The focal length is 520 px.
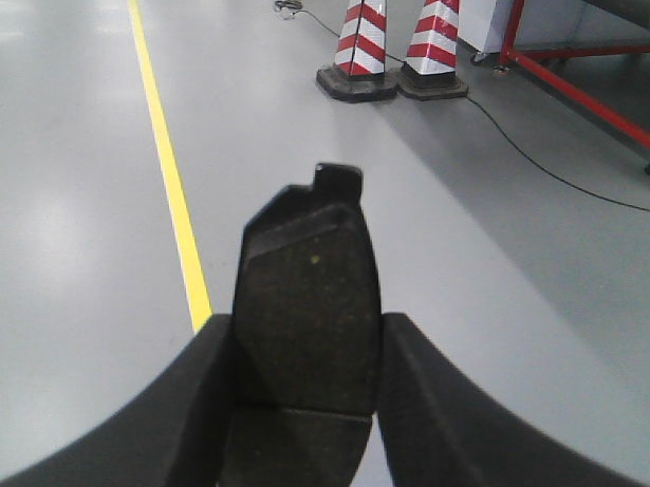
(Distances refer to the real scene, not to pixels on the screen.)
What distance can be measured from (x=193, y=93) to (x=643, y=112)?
227.4 cm

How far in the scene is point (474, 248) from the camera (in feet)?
5.85

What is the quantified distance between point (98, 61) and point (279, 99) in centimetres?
101.2

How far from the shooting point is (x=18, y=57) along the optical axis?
2.64 metres

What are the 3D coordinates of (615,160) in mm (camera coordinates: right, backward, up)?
(1277, -2336, 370)

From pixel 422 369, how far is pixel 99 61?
9.882ft

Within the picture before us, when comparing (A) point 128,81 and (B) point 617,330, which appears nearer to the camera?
(B) point 617,330

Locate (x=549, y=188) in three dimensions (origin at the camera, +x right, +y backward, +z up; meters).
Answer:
(0.896, -2.122, 0.222)

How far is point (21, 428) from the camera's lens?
1158 mm

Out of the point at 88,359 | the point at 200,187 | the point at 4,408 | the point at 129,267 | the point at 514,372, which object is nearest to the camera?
the point at 4,408

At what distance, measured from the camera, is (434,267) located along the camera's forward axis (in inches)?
66.65

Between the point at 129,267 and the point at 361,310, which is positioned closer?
the point at 361,310

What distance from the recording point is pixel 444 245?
1.78 m

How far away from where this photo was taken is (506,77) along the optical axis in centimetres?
298.4

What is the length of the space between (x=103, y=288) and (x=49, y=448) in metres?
0.48

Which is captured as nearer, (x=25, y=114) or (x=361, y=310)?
(x=361, y=310)

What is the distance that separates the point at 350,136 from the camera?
2.31 metres

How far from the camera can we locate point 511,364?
4.676 ft

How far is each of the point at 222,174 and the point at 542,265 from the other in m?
1.18

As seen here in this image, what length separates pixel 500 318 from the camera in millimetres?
1550

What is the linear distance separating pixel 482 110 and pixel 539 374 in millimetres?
1606

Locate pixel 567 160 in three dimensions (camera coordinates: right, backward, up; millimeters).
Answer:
(1055, -2310, 366)

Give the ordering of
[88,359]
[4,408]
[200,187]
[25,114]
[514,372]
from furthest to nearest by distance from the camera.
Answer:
[25,114] → [200,187] → [514,372] → [88,359] → [4,408]
